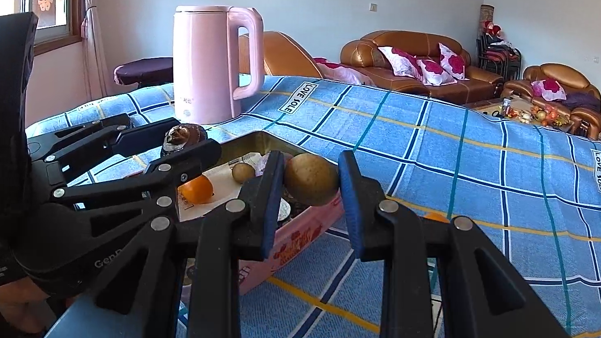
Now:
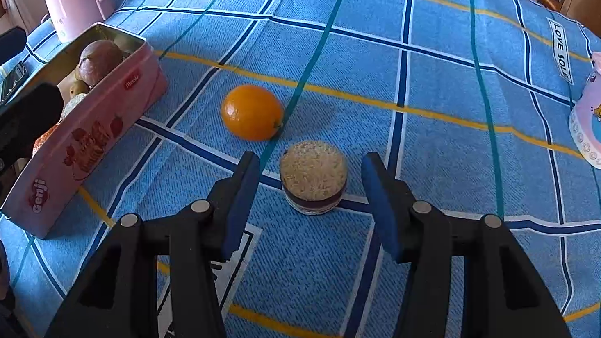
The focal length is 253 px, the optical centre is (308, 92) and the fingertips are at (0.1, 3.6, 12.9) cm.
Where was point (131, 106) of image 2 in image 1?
[330, 218]
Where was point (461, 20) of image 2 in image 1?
[535, 165]
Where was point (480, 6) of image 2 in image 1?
[547, 152]
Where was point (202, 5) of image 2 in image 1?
[351, 139]
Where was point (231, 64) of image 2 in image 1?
[397, 197]
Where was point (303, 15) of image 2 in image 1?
[438, 163]
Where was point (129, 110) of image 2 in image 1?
[328, 221]
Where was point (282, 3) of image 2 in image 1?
[421, 152]
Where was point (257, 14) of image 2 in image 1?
[403, 159]
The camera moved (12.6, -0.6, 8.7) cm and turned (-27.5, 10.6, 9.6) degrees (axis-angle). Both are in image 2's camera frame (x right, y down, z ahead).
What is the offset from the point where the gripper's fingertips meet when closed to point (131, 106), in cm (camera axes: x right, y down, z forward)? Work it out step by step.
Match in image 1: (330, 218)
Lens distortion: too large to triangulate
Depth by eye ≈ 16.2 cm
Right of the camera ≈ -13.9 cm
Down from the camera ≈ 1.1 cm
From the fingertips = (right, down, depth) - fingertips = (-13.9, 1.1, 16.2) - (0.1, 3.6, 12.9) = (-14.0, -2.5, 3.3) cm
Between the fingers? no
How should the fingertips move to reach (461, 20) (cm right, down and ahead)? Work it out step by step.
Match in image 1: (535, 165)
Lens distortion: too large to triangulate
Depth by eye ≈ 23.6 cm
Right of the camera ≈ 17.0 cm
Down from the camera ≈ -8.1 cm
From the fingertips = (right, down, depth) - fingertips = (17.0, -8.1, 23.6) - (0.1, 3.6, 12.9) = (16.9, -11.7, 10.7) cm
Between the fingers? no
